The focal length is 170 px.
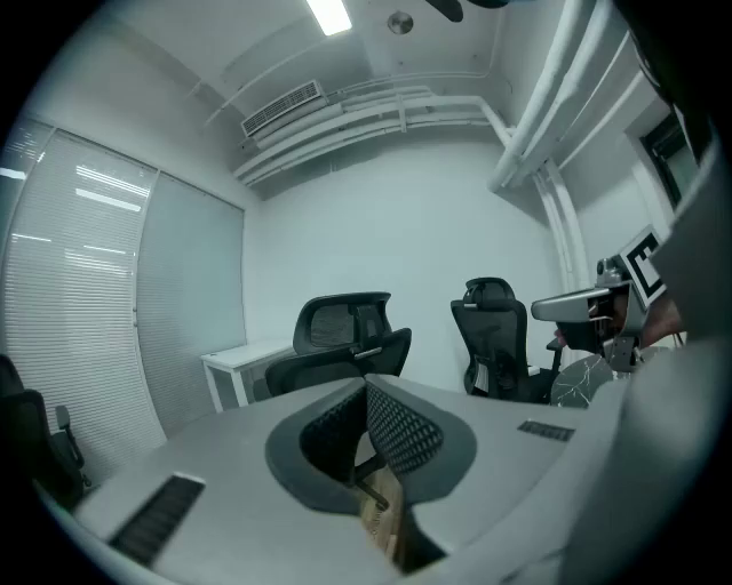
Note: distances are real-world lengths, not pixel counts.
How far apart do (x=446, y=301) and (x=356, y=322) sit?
1.210 m

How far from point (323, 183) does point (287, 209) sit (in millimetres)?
548

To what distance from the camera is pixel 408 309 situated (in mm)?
1495

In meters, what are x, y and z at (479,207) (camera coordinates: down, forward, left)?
(-0.797, 1.362, -1.088)

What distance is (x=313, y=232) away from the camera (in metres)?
1.799

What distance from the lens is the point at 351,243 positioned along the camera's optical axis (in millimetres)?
1674

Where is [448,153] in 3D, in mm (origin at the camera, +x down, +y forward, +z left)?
(-1483, 1452, -903)

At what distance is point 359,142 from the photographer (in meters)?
1.736

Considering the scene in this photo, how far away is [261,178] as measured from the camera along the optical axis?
1.730 meters

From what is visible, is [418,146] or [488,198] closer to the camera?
[488,198]

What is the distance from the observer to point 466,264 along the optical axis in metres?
1.382

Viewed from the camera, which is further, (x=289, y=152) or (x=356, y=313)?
(x=289, y=152)

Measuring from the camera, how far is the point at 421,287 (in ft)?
4.846

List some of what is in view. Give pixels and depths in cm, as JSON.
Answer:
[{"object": "chair", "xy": [342, 342], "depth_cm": 45.0}, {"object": "desk", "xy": [235, 369], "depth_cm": 94.9}]

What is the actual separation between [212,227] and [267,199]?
0.965m

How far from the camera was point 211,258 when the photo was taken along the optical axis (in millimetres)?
1356

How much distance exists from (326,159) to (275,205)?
894 mm

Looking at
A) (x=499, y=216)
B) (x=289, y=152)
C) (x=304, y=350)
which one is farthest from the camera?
(x=289, y=152)
